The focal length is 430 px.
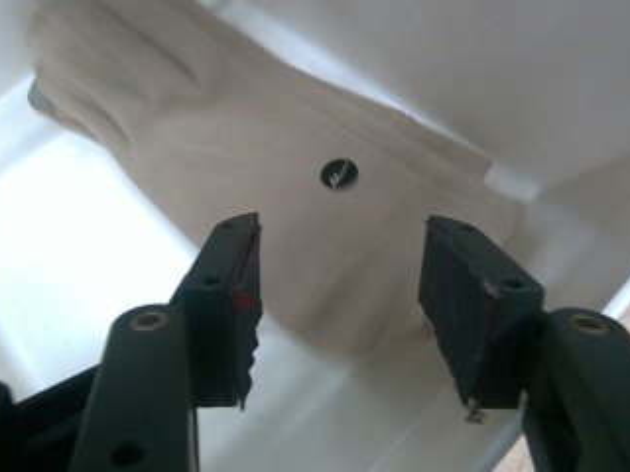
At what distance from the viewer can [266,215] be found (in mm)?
180

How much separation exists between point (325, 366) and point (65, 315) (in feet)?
0.376

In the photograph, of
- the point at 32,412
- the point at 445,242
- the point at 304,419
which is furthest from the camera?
the point at 304,419

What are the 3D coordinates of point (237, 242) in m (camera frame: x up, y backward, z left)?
(-0.001, -0.089, 0.016)

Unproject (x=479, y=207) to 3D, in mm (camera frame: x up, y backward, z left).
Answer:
(12, -175, -67)

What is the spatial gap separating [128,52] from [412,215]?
16.1 centimetres

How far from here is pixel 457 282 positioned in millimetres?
86

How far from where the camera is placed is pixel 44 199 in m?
0.208

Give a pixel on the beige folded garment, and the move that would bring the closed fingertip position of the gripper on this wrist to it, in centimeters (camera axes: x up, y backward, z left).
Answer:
[280, 197], offset (2.4, -6.8, 2.1)

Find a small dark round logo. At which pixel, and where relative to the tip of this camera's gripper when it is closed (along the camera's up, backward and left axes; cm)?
(339, 176), offset (3.3, -6.9, -0.4)

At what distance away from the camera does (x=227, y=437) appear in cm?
15.5

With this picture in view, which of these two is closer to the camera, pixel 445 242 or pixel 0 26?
pixel 445 242

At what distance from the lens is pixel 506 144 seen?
0.179 m

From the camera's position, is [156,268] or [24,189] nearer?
[156,268]

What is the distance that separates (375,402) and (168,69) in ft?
0.584

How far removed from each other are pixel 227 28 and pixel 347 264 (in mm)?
141

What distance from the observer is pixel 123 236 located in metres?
0.195

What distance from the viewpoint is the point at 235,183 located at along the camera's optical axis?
0.613 feet

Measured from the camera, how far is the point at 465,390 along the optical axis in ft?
0.272
